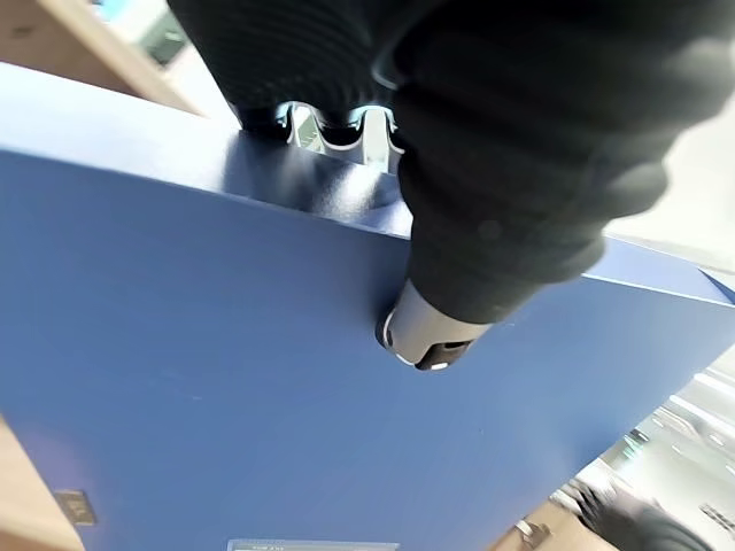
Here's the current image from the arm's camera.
Q1. Seen from the camera, which is farther off, the point at (240, 240) or the point at (464, 533)?
(A) the point at (240, 240) (B) the point at (464, 533)
A1. B

Q2. In terms of distance to the camera, which is greater: the point at (92, 397) or the point at (144, 441)?
(A) the point at (92, 397) (B) the point at (144, 441)
A2. B

Q3. Tell me if the point at (338, 67) is nearer to the camera than 3 cm.
(A) Yes (B) No
A3. B

Q4. In three-dimensional space, how far apart are the point at (464, 533) and the point at (338, 67)?
(A) 57.0 cm (B) 29.1 cm
A4. B

Q5. Checking: how far is the point at (501, 173) from my camera right now?
(A) 1.1 cm (B) 5.0 cm (C) 2.3 cm
A5. B

